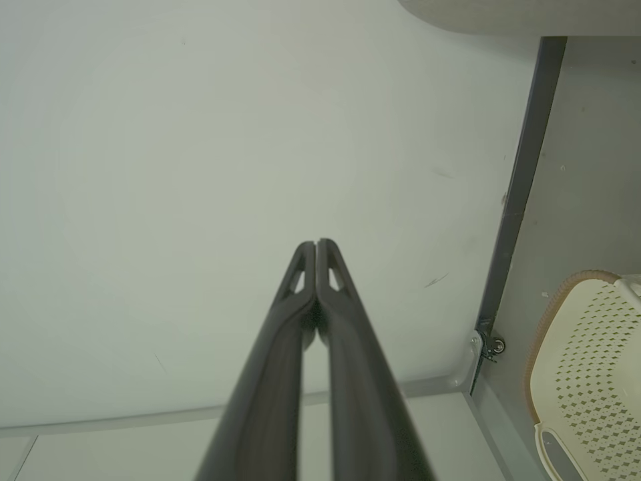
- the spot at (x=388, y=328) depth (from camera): 81.3cm
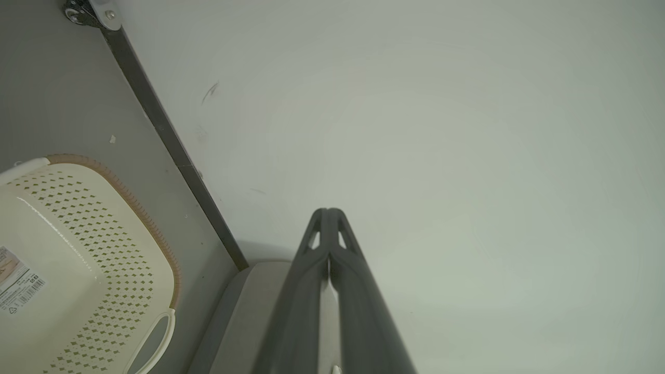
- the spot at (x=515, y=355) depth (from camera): 81.5cm
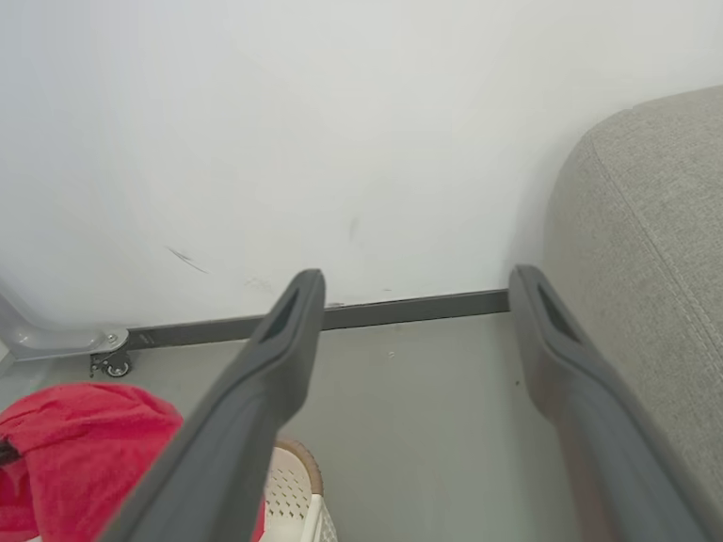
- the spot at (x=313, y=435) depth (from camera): 61.5cm
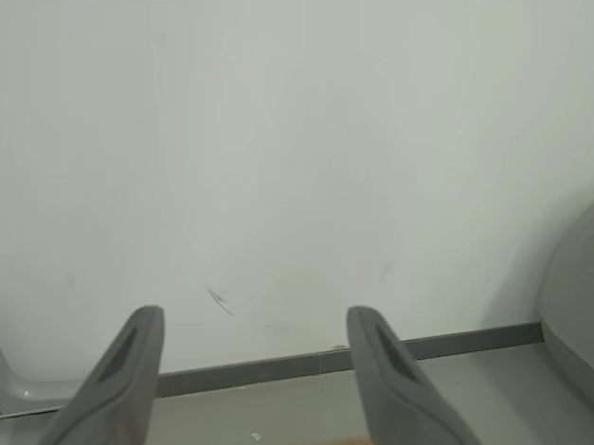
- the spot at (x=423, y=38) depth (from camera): 56.8cm
